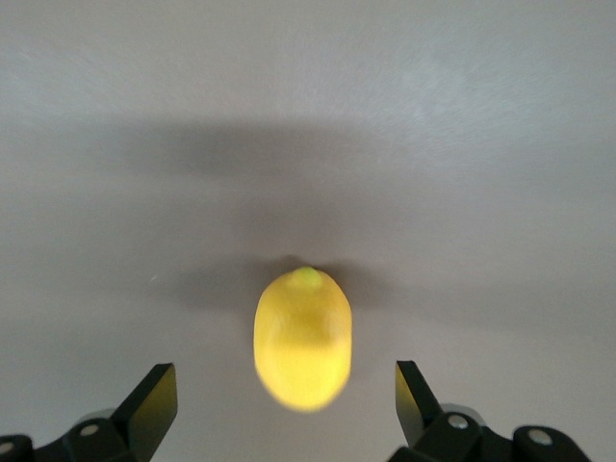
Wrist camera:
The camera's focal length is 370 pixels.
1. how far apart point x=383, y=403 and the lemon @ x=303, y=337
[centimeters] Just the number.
11.8
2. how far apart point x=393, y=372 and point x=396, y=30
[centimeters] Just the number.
22.3
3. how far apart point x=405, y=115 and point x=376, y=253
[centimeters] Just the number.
8.7
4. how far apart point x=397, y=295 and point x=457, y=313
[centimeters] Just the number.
4.3
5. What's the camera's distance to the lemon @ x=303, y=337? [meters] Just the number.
0.201
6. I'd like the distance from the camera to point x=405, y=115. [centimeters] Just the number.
21.9
